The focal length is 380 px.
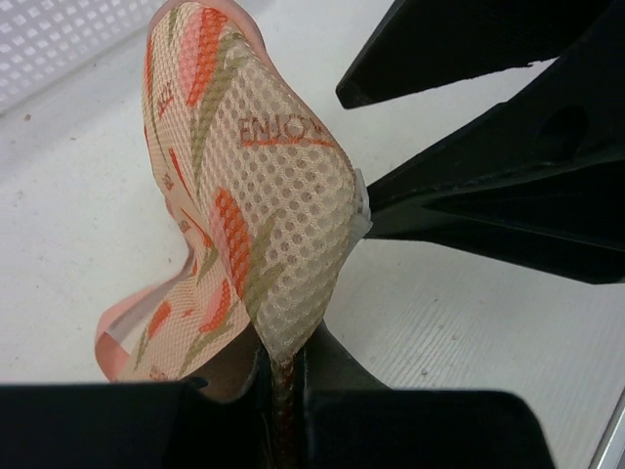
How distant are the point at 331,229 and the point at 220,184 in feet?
0.104

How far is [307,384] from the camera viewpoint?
70 mm

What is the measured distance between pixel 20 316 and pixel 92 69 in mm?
210

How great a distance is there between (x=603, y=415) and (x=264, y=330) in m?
0.274

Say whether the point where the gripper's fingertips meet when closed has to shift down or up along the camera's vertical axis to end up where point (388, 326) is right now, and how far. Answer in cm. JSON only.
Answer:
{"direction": "down", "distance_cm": 3.8}

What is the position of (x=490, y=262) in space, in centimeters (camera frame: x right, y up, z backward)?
(12.6, -1.8, -27.9)

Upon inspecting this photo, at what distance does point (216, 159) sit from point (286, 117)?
0.024 metres

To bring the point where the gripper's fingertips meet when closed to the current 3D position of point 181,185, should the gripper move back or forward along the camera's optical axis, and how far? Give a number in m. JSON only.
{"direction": "back", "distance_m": 0.020}

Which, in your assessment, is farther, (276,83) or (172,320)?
(172,320)

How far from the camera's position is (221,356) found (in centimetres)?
8.7

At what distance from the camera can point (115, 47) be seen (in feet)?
1.081

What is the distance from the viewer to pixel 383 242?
0.929ft

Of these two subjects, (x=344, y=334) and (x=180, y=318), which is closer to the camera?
(x=180, y=318)

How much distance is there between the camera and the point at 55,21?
0.269 metres

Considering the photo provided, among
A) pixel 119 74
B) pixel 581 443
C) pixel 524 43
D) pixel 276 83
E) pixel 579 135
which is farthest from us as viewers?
pixel 119 74

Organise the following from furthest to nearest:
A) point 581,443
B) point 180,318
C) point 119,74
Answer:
1. point 119,74
2. point 581,443
3. point 180,318

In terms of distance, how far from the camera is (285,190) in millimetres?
86

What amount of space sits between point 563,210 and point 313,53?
29.4cm

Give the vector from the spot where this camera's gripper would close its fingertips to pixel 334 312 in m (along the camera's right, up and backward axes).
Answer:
(0.019, -0.028, -0.121)

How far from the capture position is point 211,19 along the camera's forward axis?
0.322 ft

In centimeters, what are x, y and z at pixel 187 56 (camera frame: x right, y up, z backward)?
(-3.6, 5.0, -10.3)

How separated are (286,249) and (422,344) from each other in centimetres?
20.5

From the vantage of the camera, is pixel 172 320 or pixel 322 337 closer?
pixel 322 337

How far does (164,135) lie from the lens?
0.124 meters

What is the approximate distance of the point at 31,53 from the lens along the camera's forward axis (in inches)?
10.96

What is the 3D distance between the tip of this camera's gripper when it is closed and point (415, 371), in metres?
0.148

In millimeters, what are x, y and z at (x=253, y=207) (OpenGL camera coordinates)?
(-15, 7, -90)
